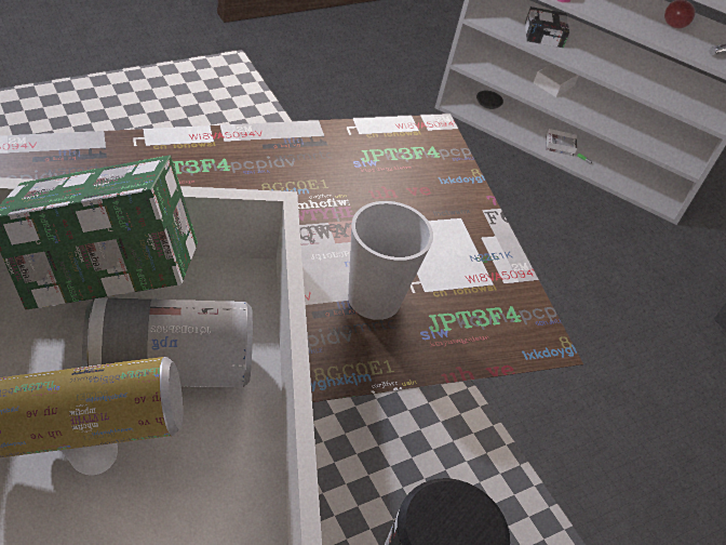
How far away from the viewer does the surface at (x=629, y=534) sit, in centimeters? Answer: around 163 cm
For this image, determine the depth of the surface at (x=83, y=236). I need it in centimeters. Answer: around 59 cm
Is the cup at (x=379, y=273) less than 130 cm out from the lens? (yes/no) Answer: yes
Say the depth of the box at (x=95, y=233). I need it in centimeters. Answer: around 59 cm
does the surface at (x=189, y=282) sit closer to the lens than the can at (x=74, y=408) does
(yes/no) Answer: no
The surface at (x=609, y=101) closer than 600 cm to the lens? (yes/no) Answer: yes
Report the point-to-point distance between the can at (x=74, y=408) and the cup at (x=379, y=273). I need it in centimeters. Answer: around 26 cm
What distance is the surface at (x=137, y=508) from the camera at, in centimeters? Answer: around 58 cm
